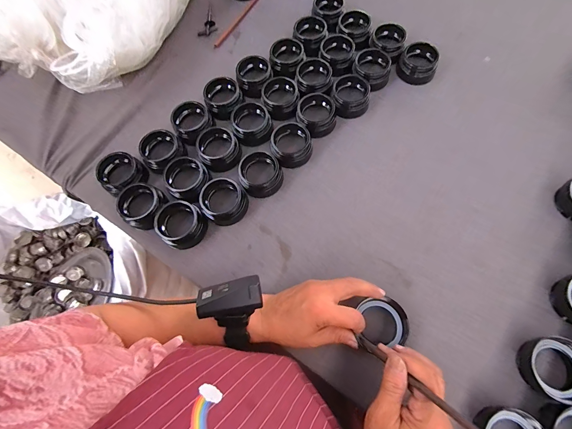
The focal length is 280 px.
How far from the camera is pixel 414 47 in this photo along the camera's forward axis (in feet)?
1.60

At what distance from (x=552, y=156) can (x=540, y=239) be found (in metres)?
0.14

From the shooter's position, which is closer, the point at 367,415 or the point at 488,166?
the point at 367,415

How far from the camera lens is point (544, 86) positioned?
47.8cm

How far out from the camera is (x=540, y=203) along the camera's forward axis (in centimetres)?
40.5

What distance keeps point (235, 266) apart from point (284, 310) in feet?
0.36

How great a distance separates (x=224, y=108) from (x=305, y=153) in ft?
0.56

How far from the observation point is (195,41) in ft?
1.88

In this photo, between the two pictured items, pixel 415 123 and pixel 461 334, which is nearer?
pixel 461 334

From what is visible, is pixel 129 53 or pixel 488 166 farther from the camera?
pixel 129 53

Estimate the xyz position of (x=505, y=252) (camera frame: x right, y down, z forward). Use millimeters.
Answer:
(316, 55, 388)

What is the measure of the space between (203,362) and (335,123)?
15.71 inches

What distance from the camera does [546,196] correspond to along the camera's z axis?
40.6cm

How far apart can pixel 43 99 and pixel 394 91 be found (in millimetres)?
654

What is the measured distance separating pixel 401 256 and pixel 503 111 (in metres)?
0.32

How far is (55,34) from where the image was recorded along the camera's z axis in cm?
48.0

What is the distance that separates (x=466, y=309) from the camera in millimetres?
361

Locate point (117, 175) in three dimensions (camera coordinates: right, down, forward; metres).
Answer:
(-0.268, -0.062, 0.476)

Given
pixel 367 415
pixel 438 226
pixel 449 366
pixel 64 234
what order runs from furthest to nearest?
pixel 64 234 → pixel 438 226 → pixel 449 366 → pixel 367 415

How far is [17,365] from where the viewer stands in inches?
7.21

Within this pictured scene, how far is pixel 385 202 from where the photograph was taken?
432 millimetres

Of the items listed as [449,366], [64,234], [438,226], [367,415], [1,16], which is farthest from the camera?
[64,234]

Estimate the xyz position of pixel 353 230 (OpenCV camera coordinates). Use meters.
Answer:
(0.102, 0.025, 0.414)
